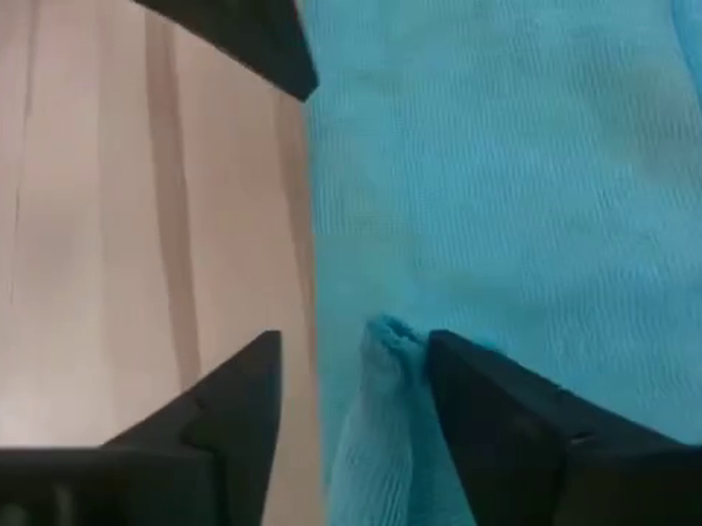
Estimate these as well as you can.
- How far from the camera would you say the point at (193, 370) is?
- Roughly 17.9 cm from the viewpoint.
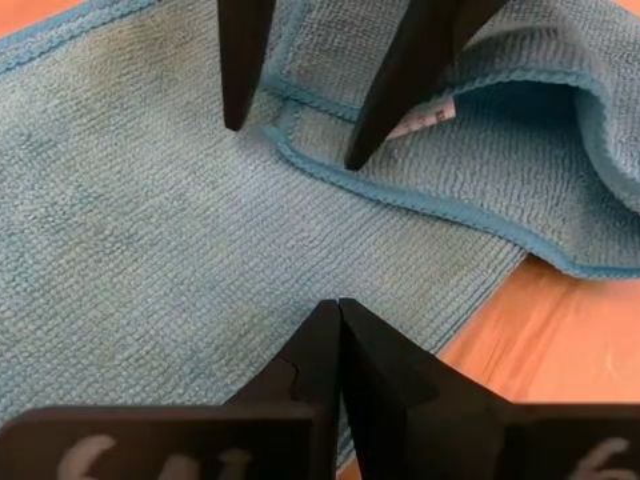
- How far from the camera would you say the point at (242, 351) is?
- Roughly 10.0 cm from the viewpoint.
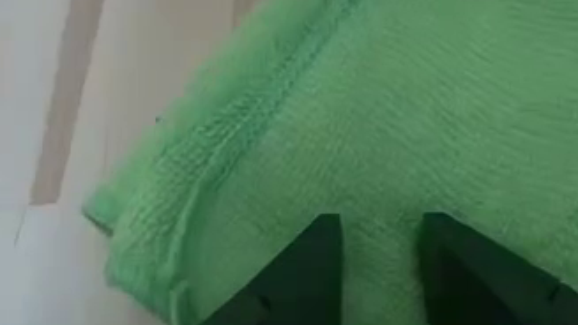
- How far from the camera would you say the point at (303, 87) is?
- Roughly 13.6 cm from the viewpoint.
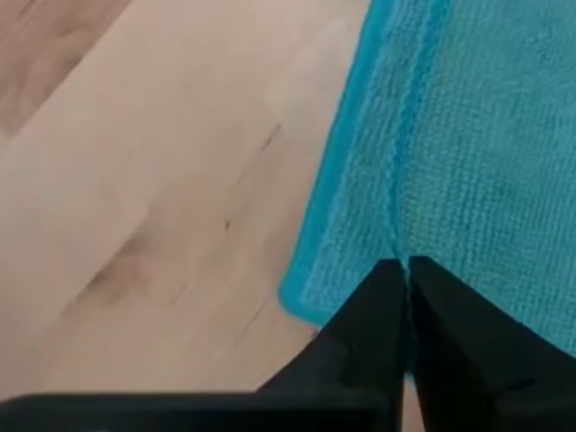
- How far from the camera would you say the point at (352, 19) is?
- Roughly 14.0 cm from the viewpoint.
